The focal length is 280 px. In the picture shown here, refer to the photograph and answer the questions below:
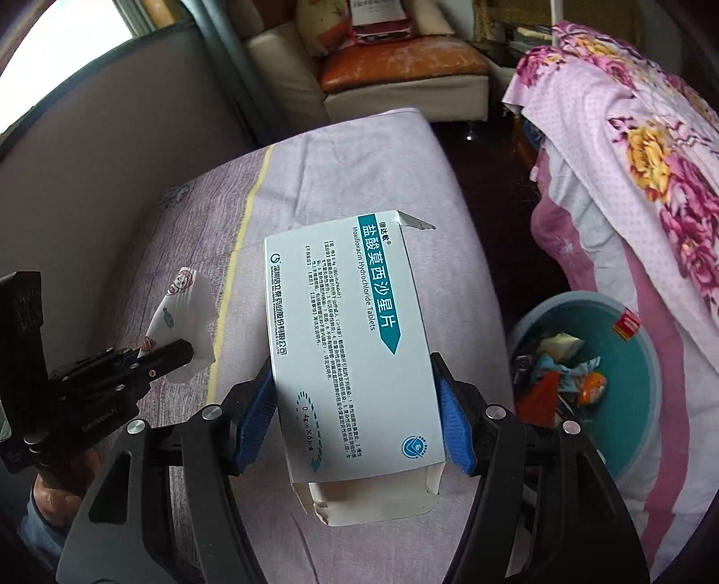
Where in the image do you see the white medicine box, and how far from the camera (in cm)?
(351, 355), 9.8 cm

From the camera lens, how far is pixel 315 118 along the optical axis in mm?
928

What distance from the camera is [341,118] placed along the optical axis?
0.92 m

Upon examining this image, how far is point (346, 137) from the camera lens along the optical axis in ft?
1.18

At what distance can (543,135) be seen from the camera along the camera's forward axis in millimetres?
433

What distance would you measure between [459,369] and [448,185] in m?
0.19

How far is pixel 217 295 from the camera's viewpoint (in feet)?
0.92

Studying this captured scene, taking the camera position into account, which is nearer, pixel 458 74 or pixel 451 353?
pixel 451 353

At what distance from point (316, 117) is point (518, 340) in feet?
3.43

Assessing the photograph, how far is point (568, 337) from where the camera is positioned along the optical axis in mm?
243

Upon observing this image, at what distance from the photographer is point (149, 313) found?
1.008 feet

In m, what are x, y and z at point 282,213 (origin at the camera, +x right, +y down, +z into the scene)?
(-0.086, -0.090, 0.311)

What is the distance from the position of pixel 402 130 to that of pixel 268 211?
215 mm

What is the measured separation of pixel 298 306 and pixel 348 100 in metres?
1.03

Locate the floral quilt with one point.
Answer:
(652, 148)

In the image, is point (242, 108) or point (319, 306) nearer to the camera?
point (319, 306)

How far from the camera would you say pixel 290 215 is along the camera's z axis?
30.5 cm

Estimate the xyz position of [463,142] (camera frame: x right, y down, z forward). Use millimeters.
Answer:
(484, -661, 1046)

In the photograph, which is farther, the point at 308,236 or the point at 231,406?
the point at 308,236

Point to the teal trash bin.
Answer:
[638, 395]
